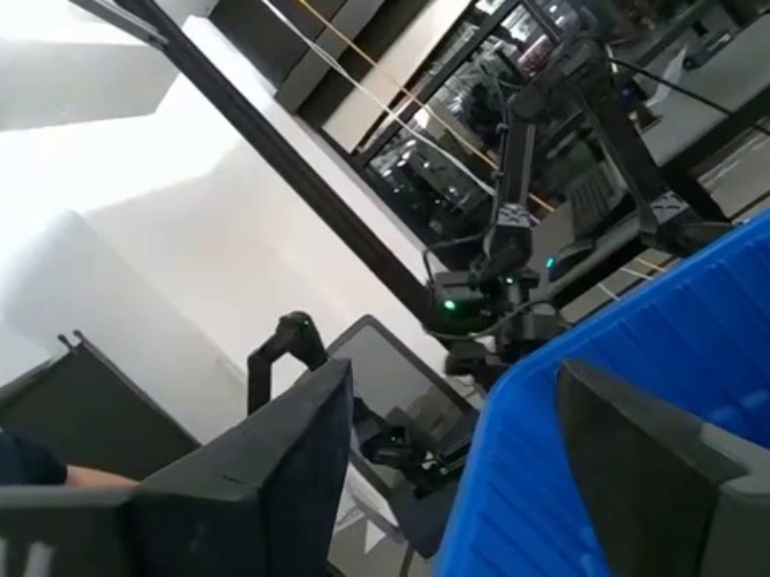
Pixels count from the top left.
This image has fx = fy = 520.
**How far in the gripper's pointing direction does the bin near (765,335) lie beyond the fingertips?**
~30.9 centimetres.

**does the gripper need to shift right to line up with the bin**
Yes.

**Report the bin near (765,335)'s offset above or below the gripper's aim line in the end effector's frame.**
Down: 13.8 centimetres.

